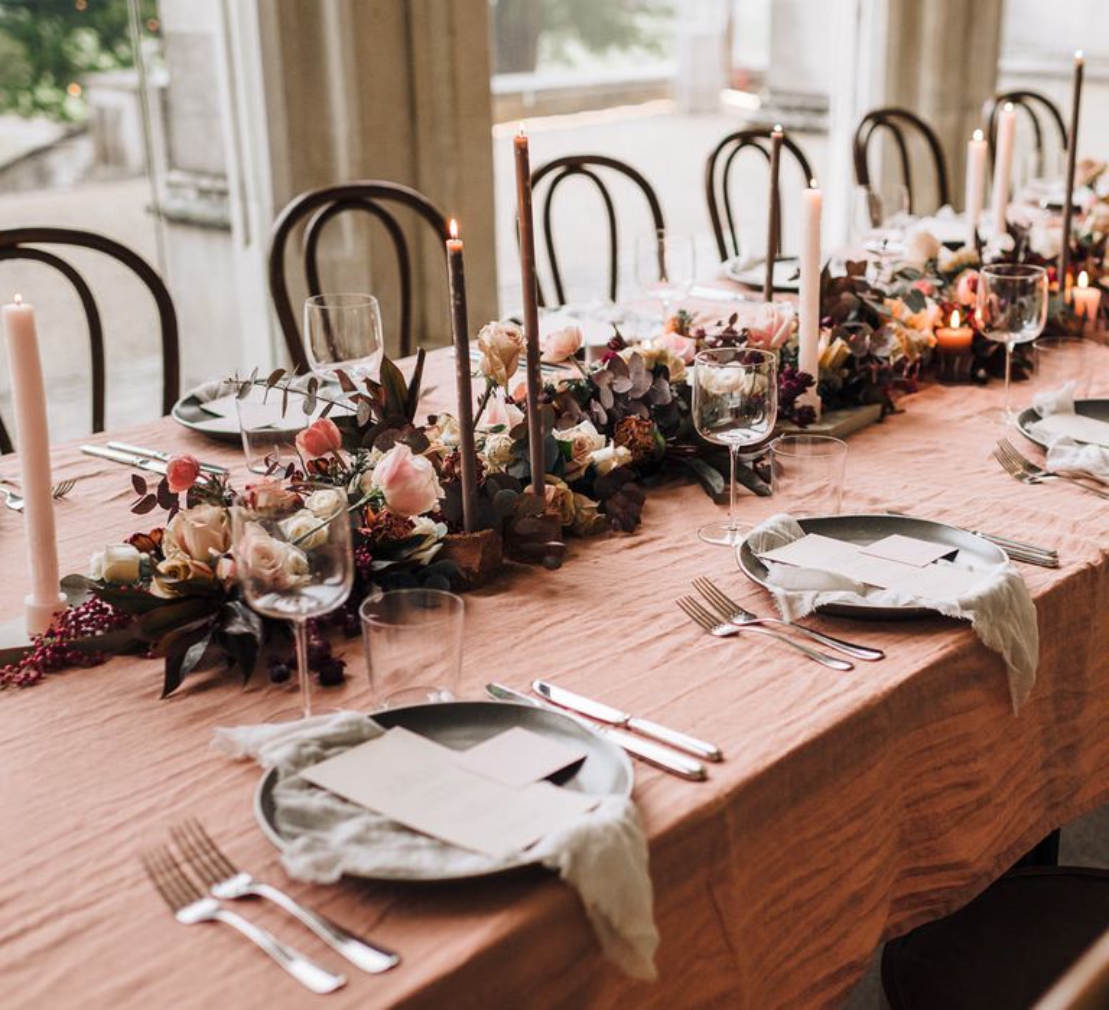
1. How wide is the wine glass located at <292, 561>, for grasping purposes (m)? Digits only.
0.09
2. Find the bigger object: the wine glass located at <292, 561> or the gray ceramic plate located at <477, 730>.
gray ceramic plate
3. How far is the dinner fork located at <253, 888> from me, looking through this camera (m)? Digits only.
1.50
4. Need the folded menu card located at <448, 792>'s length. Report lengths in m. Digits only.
0.20
